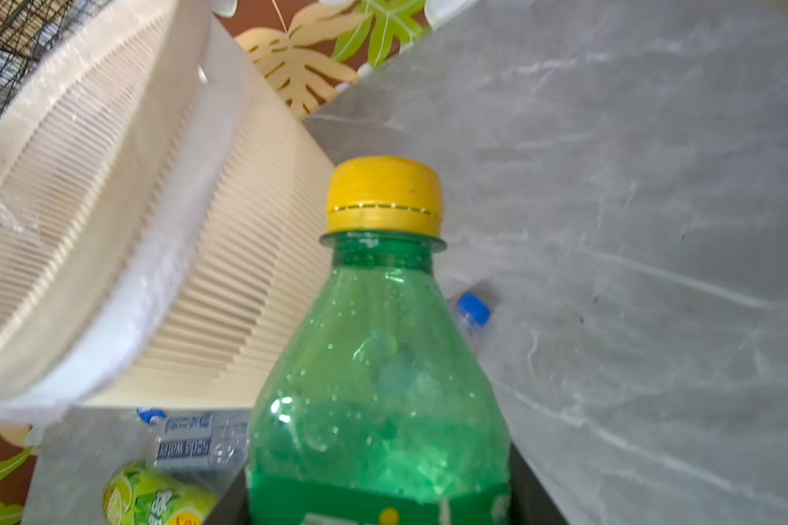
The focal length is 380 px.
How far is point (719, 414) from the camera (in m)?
0.255
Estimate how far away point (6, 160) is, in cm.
30.2
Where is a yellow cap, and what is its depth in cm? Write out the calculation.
Location: (383, 189)
Endpoints: (328, 192), (442, 198)
Size in the image = √((442 - 328)² + (198 - 192)²) = 114 px
True size ≈ 2.6 cm
Distance from the camera = focal length × true size / size in the image = 380 × 2.6 / 114 = 8.7 cm
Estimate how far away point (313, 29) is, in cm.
55.7
